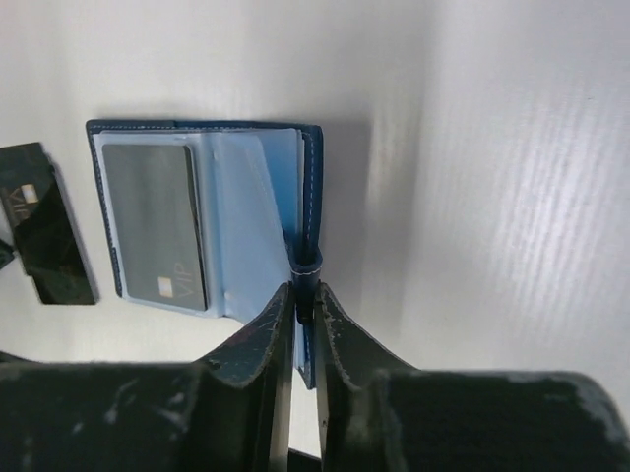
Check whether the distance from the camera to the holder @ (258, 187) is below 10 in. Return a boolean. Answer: True
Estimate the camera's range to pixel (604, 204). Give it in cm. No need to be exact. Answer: 14
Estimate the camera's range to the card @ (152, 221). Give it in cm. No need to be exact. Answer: 19
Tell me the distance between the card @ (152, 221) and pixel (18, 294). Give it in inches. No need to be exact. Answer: 7
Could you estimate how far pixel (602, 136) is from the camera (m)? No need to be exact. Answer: 0.13
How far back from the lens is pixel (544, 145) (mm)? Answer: 140
